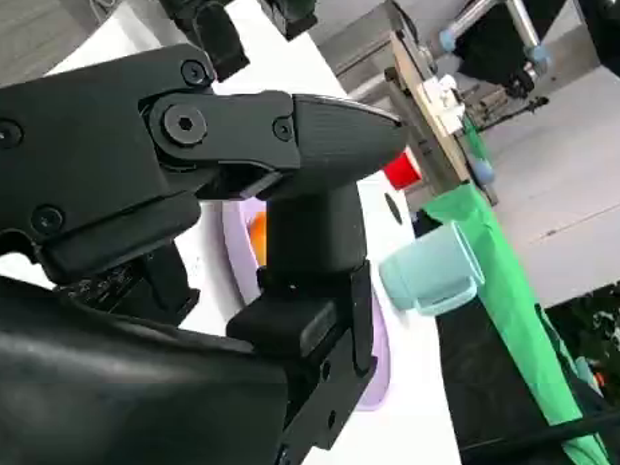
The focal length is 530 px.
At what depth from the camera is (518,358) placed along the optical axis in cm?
89.4

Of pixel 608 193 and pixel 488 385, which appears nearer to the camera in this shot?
pixel 488 385

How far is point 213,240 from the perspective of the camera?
0.323 metres

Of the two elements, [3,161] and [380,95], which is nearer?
[3,161]

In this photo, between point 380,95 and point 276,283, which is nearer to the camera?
point 276,283

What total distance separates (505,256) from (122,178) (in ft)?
3.719

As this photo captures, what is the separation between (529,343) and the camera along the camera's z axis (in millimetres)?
906

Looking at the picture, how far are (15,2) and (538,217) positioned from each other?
227.0cm

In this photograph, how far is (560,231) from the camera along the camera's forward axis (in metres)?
2.433

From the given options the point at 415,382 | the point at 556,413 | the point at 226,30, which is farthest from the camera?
the point at 556,413

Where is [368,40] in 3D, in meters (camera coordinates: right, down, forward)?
(0.242, -0.790, 2.212)

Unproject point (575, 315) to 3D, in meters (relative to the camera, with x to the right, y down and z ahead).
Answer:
(1.798, 0.566, 3.576)

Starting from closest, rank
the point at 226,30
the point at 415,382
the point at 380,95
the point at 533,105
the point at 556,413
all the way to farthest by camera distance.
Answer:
1. the point at 226,30
2. the point at 415,382
3. the point at 556,413
4. the point at 380,95
5. the point at 533,105

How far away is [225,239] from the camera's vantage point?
32.4 cm

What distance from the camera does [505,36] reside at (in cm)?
242.3

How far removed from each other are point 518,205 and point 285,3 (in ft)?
8.414

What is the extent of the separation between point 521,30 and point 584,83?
3.483 feet

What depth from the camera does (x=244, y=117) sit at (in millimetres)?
86

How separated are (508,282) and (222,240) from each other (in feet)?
2.663

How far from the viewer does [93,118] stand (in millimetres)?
72

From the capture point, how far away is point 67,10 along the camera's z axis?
1461 millimetres

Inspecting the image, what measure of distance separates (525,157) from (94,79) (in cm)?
309.1

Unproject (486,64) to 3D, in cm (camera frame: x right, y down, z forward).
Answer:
(82.6, -78.3, 251.7)
